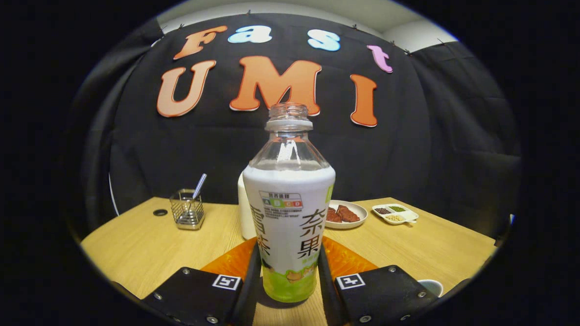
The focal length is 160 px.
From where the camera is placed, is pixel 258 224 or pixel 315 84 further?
pixel 315 84

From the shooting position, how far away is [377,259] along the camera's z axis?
23.2cm

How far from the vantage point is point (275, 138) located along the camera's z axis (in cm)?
9.5

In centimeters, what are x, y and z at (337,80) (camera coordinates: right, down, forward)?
(20.9, -41.9, 59.6)

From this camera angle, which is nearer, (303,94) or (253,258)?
(253,258)

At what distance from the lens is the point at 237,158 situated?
1.813ft

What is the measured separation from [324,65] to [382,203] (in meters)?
0.739

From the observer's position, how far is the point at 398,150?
0.710m

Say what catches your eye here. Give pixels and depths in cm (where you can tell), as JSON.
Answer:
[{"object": "cup", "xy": [431, 286]}, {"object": "desk", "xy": [133, 239]}, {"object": "uncapped juice bottle", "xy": [289, 219], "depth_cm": 8.2}]

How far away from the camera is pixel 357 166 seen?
0.653m

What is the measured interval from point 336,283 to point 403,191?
0.947 metres

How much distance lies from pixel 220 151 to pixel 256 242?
1.598 ft

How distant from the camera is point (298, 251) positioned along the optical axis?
0.294ft

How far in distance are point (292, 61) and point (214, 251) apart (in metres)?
0.769

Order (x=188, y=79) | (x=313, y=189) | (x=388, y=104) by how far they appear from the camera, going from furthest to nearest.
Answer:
(x=388, y=104) > (x=188, y=79) > (x=313, y=189)

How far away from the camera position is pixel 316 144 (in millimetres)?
598

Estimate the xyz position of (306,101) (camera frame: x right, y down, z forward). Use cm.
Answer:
(6.1, -27.2, 57.0)

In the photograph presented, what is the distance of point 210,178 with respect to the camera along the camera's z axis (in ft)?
1.785
